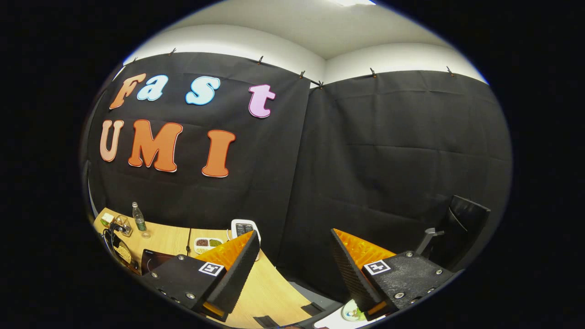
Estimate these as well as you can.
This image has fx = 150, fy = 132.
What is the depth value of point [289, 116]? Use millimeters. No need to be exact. In camera coordinates, point [289, 116] has a depth of 1033 millimeters.
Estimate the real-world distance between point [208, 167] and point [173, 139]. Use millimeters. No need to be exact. A straight line from point [208, 167] to point [173, 139] would be 296 millimeters long.
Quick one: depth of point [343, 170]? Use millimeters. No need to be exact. The photo places point [343, 170] at a depth of 851 millimeters.
